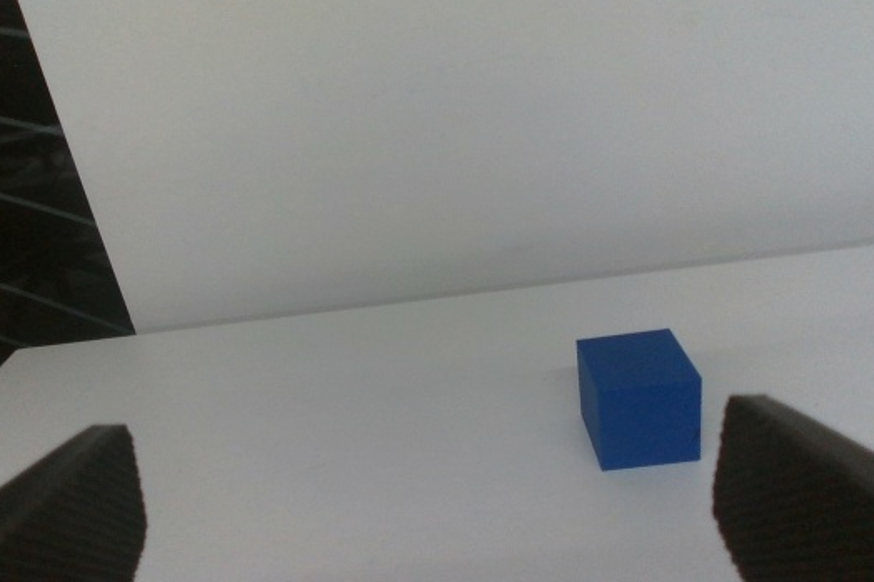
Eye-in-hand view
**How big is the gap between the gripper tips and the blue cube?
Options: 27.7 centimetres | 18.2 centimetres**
27.7 centimetres

